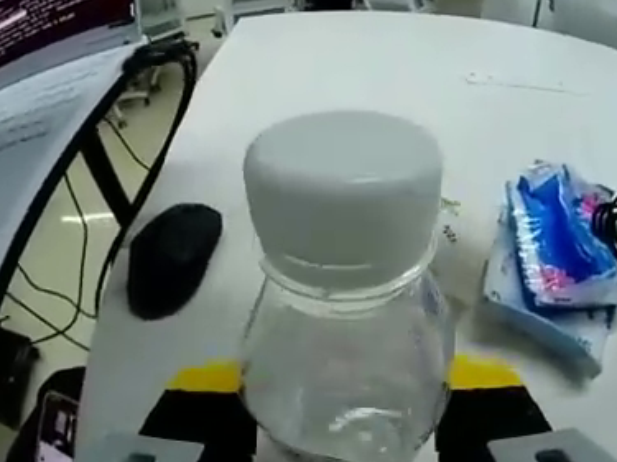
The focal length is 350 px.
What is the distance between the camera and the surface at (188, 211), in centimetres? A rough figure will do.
approximately 27 centimetres
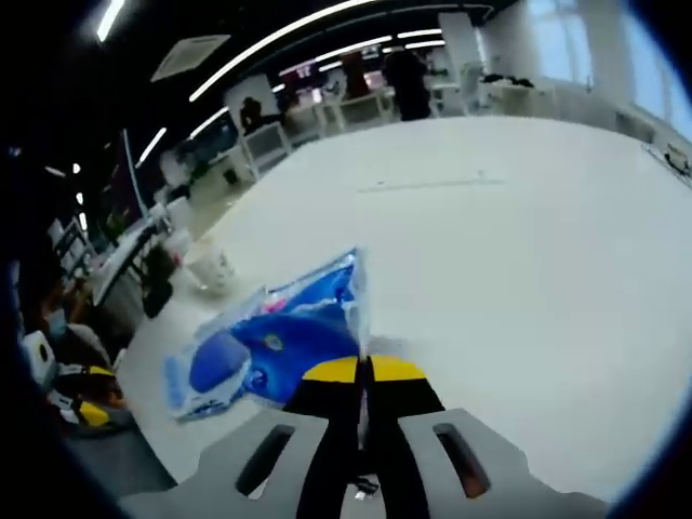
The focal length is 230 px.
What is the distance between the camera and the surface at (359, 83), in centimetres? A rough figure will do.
approximately 181 centimetres
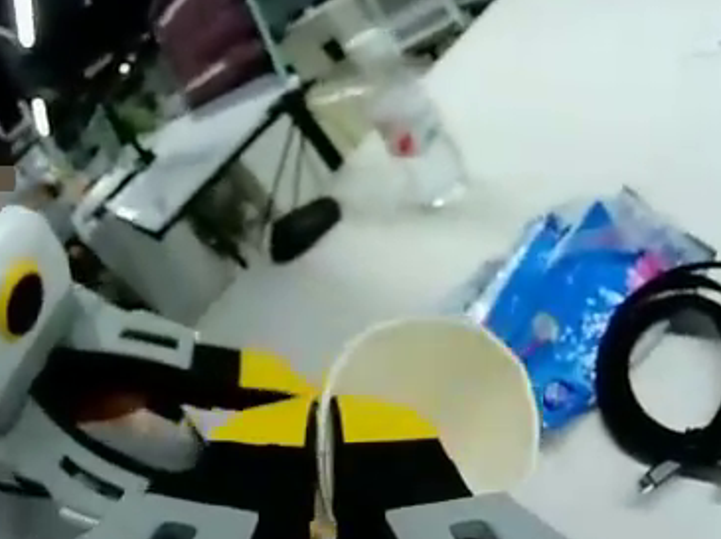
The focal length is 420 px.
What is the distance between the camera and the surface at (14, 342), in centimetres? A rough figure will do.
approximately 10 centimetres
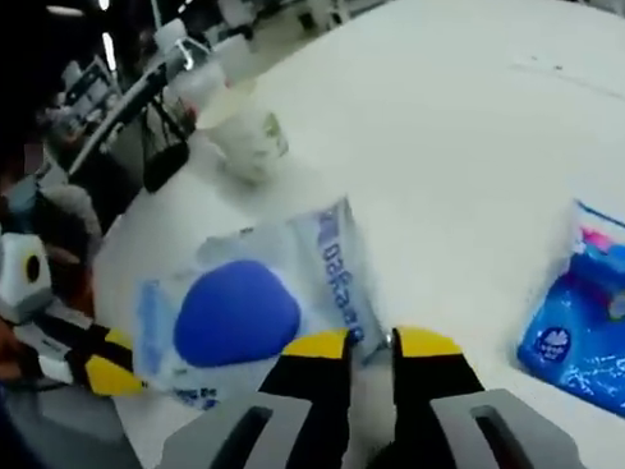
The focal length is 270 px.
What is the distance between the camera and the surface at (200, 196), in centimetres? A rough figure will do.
approximately 30 centimetres
